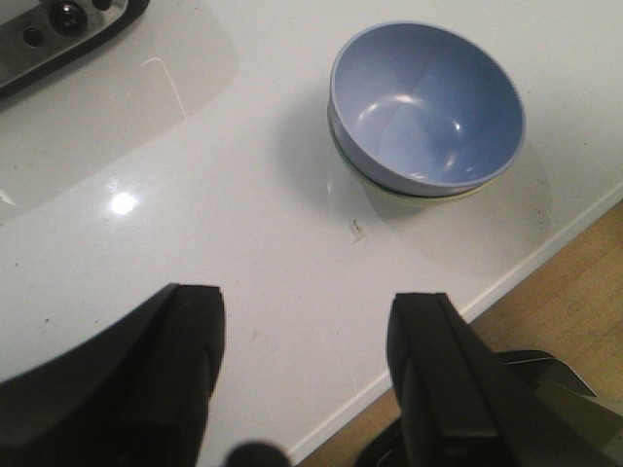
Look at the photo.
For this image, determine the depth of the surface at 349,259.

The depth of the surface at 349,259 is 0.355 m.

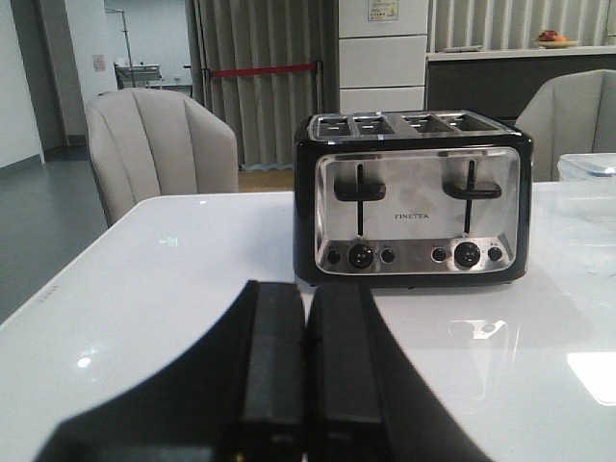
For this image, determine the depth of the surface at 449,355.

The depth of the surface at 449,355 is 0.426 m.

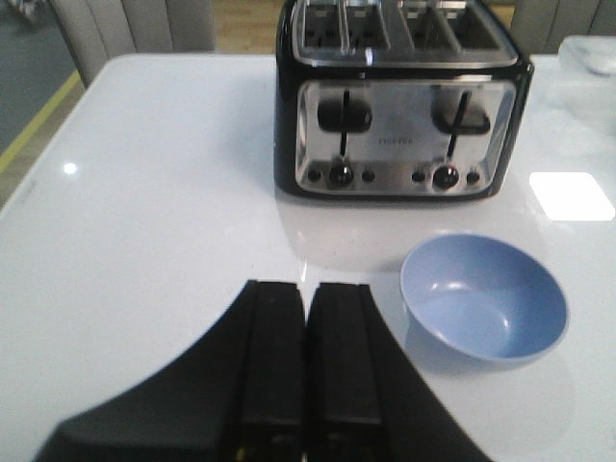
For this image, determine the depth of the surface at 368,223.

The depth of the surface at 368,223 is 0.534 m.

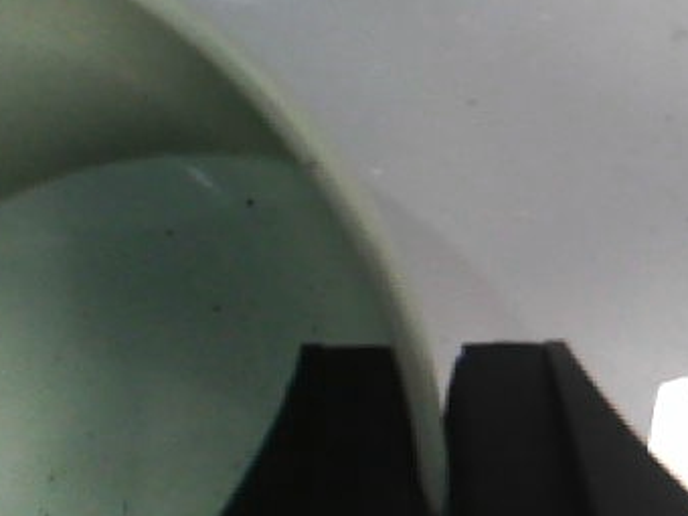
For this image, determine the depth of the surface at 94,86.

The depth of the surface at 94,86 is 0.149 m.

